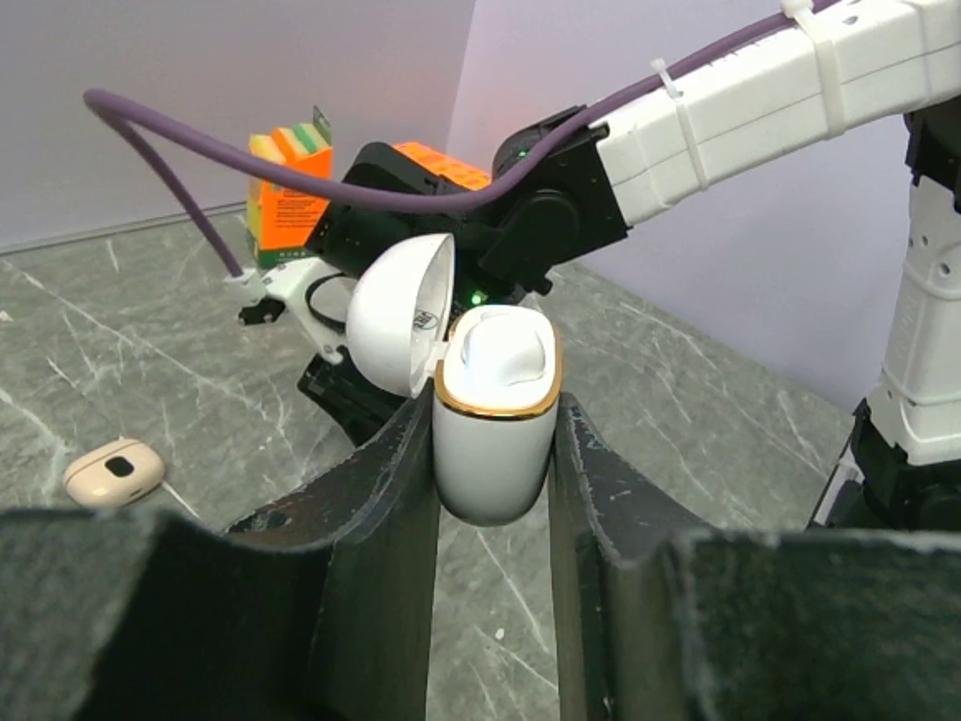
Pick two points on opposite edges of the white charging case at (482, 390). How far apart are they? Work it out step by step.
Actual size ≈ 5.8 cm
Edges: (391, 247), (543, 484)
Apparent size = √((543 - 391)² + (484 - 247)²) = 282 px
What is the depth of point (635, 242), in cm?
90.2
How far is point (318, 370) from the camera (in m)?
0.397
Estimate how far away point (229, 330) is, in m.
0.600
